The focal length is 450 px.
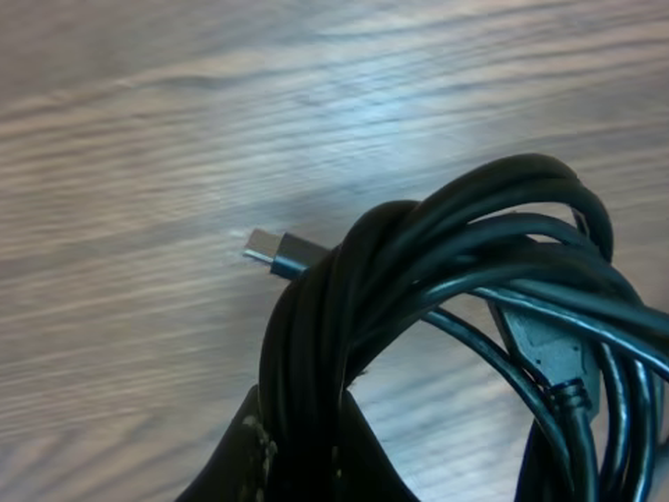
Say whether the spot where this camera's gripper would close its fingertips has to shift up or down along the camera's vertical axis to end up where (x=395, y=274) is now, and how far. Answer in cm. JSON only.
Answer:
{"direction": "up", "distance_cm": 2.9}

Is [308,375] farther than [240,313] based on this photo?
No

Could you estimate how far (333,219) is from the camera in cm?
21.8

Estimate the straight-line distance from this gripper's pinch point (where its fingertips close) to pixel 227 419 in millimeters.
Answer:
147

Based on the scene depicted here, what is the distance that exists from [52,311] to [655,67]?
31.3 centimetres

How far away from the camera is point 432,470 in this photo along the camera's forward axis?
0.231 meters

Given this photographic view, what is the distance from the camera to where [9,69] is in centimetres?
20.6

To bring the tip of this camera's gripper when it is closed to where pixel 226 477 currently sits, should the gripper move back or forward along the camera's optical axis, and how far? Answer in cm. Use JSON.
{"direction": "back", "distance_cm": 3.7}

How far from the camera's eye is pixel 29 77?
0.679 feet

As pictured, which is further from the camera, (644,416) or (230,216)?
(230,216)

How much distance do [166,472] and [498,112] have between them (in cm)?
24.2

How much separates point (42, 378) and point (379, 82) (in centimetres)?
22.1

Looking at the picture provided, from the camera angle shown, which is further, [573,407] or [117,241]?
[117,241]

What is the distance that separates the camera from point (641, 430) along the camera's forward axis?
0.328 feet

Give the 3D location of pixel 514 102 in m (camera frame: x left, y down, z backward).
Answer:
(-0.085, -0.070, -0.217)

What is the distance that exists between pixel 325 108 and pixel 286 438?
0.168m

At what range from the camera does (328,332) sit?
3.36 inches

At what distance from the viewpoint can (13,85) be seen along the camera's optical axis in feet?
0.679

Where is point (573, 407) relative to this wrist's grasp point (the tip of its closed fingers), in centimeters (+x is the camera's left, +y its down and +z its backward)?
(-5.8, 0.0, -0.6)

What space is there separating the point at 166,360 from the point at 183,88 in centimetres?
13.2

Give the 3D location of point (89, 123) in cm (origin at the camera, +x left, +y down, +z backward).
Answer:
(11.7, -6.1, -21.0)

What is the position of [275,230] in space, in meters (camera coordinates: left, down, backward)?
(0.029, -0.010, -0.218)

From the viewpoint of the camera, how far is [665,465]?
0.235 metres

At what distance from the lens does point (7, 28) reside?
0.672 ft

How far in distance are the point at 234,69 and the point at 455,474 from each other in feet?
0.747
